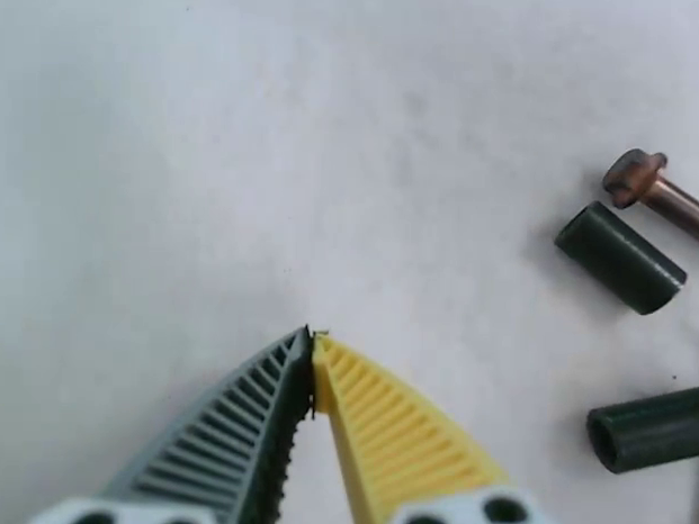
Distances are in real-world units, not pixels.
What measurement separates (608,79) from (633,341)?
96 millimetres

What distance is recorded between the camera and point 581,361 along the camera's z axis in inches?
6.40

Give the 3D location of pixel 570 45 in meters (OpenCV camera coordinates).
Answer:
(0.083, -0.081, 0.192)

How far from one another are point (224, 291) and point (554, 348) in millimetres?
110

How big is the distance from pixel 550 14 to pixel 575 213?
81 mm

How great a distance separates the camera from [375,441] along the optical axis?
9.4cm

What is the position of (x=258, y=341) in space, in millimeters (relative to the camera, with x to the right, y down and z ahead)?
(-30, 26, 168)

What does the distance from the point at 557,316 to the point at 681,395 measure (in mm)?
41

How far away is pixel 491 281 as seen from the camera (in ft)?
0.559

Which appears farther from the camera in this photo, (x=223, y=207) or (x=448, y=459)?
(x=223, y=207)

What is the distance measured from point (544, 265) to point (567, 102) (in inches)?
2.46

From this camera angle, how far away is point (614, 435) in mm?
146

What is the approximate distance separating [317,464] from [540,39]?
17.1 cm

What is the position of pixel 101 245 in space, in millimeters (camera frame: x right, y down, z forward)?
(-87, -6, 178)

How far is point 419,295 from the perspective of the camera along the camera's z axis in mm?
170

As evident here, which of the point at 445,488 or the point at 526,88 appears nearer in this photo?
the point at 445,488

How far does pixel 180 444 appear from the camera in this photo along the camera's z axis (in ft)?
0.298

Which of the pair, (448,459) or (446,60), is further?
(446,60)

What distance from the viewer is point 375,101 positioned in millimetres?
189

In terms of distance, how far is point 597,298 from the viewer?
16.6cm

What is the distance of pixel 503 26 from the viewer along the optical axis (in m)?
0.195
